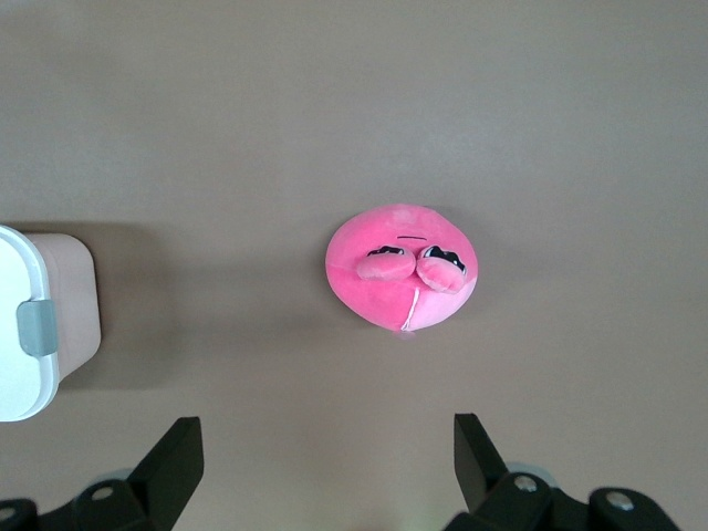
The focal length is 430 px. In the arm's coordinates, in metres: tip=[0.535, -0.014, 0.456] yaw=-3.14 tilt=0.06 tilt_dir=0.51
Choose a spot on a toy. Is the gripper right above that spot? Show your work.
Toy: pixel (401, 266)
Spot straight below the gripper: (360, 277)
Gap right in the picture ≈ 0.043 m
Gap up in the picture ≈ 0.020 m
Picture right, in the arm's axes = (cos(yaw), sin(yaw)) = (cos(-3.14), sin(-3.14)) = (-1.000, -0.002)
Picture up, in the arm's axes = (-sin(yaw), cos(yaw)) = (0.002, -1.000)
Move = gap right × picture right + gap up × picture up = 0.043 × (-1.000, -0.002) + 0.020 × (0.002, -1.000) = (-0.043, -0.020) m
Target = tip + move = (0.535, -0.014) + (-0.043, -0.020) = (0.492, -0.034) m
Distance to move = √((-0.043)² + (-0.020)²) = 0.047 m
Lined up (within 0.02 m)? 0.047 ≥ 0.02, so no
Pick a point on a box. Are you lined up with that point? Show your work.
Box: pixel (39, 326)
Spot straight below the gripper: (360, 277)
Gap right in the picture ≈ -0.311 m
Gap up in the picture ≈ -0.033 m
Picture right, in the arm's axes = (cos(yaw), sin(yaw)) = (cos(-3.14), sin(-3.14)) = (-1.000, -0.002)
Picture up, in the arm's axes = (-sin(yaw), cos(yaw)) = (0.002, -1.000)
Move = gap right × picture right + gap up × picture up = -0.311 × (-1.000, -0.002) + (-0.033) × (0.002, -1.000) = (0.311, 0.034) m
Target = tip + move = (0.535, -0.014) + (0.311, 0.034) = (0.846, 0.020) m
Distance to move = √(0.311² + 0.034²) = 0.313 m
Lined up (within 0.02 m)? 0.313 ≥ 0.02, so no
